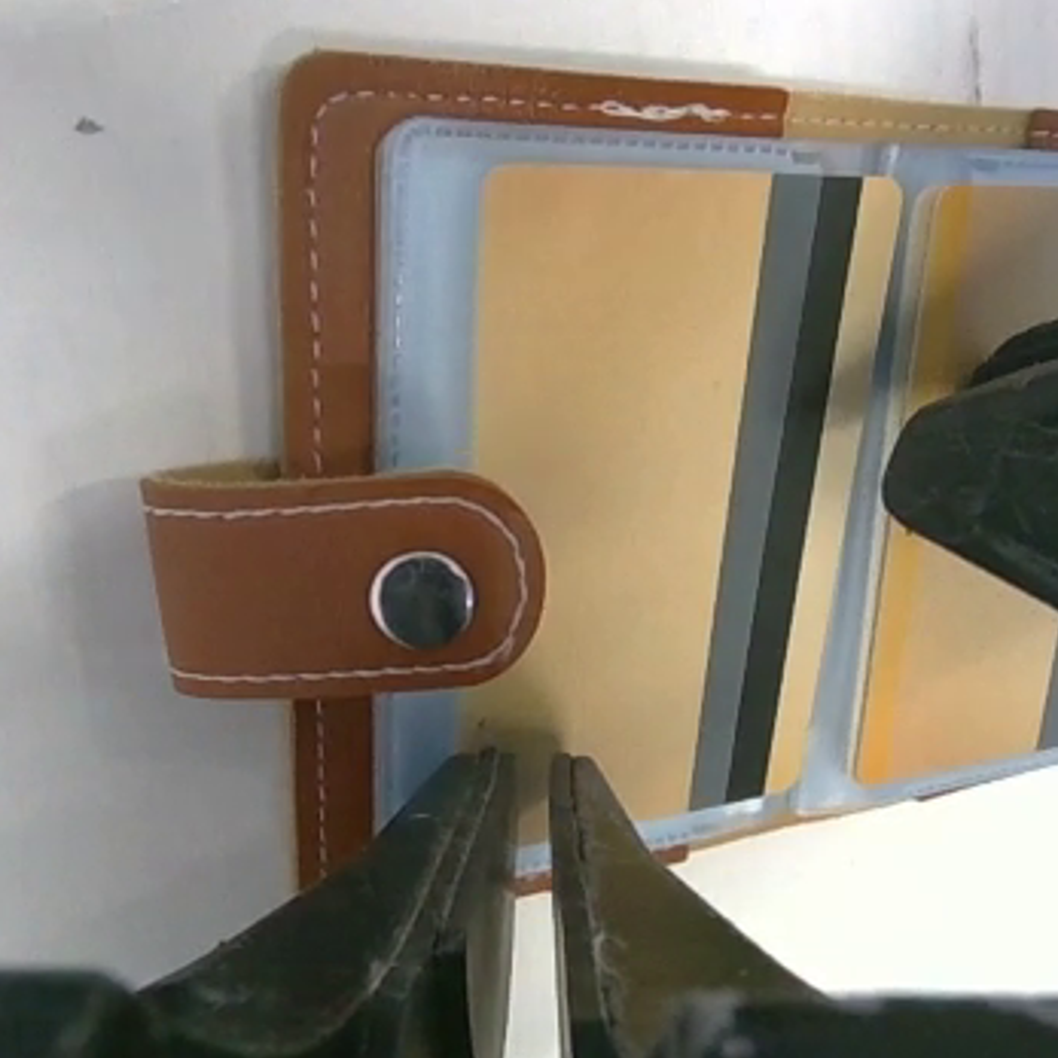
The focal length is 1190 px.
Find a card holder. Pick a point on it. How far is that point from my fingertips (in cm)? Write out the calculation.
Where the fingertips would meet: pixel (518, 771), depth ≈ 15.0 cm
Card holder: pixel (657, 312), depth ≈ 13.5 cm
Ahead = object depth - fingertip depth = 13.5 - 15.0 = -1.5 cm
Right of the fingertips ≈ 1.6 cm
Down from the fingertips ≈ -5.4 cm
Straight-line distance = √(ahead² + right² + down²) = √((-1.5)² + 1.6² + (-5.4)²) = 5.8 cm
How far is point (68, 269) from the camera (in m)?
0.113
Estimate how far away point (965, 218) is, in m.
0.149
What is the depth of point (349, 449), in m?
0.127
